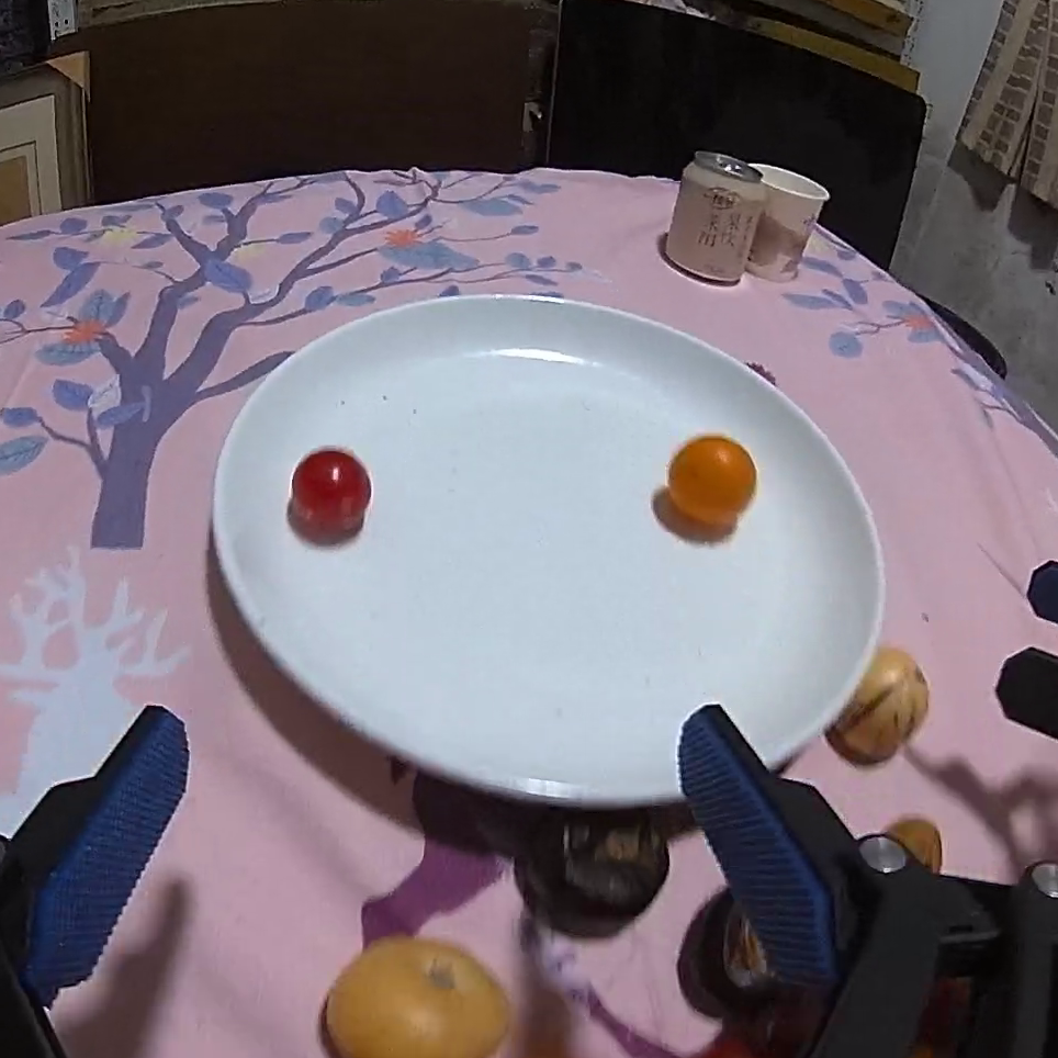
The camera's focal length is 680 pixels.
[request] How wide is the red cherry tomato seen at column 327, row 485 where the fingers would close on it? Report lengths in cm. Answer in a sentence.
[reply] For the red cherry tomato seen at column 327, row 485, the width is 2.7 centimetres.
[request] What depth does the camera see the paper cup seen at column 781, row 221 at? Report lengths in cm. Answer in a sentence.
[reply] Seen from the camera, the paper cup seen at column 781, row 221 lies at a depth of 43.1 centimetres.
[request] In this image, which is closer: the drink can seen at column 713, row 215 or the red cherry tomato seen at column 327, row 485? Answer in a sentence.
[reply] Depth-wise, of the drink can seen at column 713, row 215 and the red cherry tomato seen at column 327, row 485, the nearer is the red cherry tomato.
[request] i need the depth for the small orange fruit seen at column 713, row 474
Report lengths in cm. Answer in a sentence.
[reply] The camera sees the small orange fruit seen at column 713, row 474 at a depth of 24.6 centimetres.
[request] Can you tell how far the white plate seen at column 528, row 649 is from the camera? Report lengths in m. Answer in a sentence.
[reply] The white plate seen at column 528, row 649 lies at roughly 0.223 metres from the camera.
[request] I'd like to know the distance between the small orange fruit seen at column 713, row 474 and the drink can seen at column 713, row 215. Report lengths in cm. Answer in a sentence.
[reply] Between the small orange fruit seen at column 713, row 474 and the drink can seen at column 713, row 215, the distance is 28.3 centimetres.
